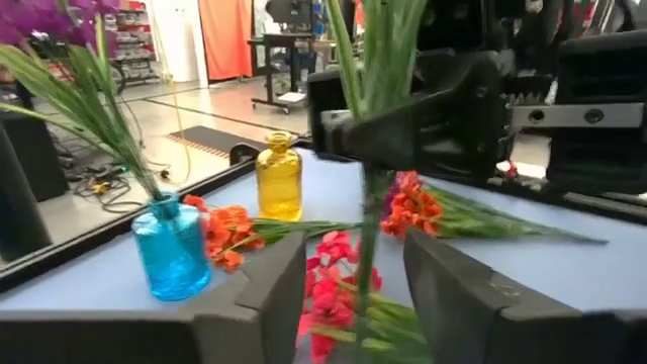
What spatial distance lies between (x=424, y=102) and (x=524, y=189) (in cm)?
51.6

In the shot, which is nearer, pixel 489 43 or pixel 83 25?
pixel 489 43

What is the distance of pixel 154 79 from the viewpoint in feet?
17.337

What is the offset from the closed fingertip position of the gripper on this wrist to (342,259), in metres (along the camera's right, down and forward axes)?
(0.007, 0.060, 0.239)

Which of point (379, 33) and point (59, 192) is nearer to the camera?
point (379, 33)

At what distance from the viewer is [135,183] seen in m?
2.499

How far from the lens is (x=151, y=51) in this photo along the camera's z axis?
5.157 metres

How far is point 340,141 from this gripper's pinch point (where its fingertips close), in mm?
40

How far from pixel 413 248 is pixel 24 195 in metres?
1.395

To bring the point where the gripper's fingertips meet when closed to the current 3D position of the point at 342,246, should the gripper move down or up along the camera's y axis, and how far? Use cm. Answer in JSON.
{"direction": "down", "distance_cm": 4.5}

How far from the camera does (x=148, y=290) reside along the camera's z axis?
35.1cm

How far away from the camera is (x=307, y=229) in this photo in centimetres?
43.6

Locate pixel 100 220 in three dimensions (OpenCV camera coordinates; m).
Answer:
(-1.417, 0.226, 2.036)

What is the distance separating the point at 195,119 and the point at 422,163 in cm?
426.7

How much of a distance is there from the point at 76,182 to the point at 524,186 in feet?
9.824

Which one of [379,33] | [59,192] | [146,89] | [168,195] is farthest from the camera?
[146,89]

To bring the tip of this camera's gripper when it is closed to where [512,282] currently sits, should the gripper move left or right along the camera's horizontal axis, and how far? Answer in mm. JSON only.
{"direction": "right", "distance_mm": 29}

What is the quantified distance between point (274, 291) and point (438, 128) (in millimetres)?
116

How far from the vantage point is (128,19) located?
4.946 meters

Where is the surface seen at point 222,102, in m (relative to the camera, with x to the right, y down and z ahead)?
(-1.525, -1.214, 4.816)

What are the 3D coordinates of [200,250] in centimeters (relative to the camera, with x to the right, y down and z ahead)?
(-13.2, 6.9, 34.3)

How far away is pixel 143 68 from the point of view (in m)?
5.145

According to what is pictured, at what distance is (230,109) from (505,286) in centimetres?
470.8

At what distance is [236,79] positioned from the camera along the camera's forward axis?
5.672 meters

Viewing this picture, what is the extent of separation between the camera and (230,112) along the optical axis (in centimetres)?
429.5

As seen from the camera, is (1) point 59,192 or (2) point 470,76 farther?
(1) point 59,192

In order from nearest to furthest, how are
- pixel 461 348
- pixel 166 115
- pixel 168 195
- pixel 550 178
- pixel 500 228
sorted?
1. pixel 461 348
2. pixel 550 178
3. pixel 168 195
4. pixel 500 228
5. pixel 166 115
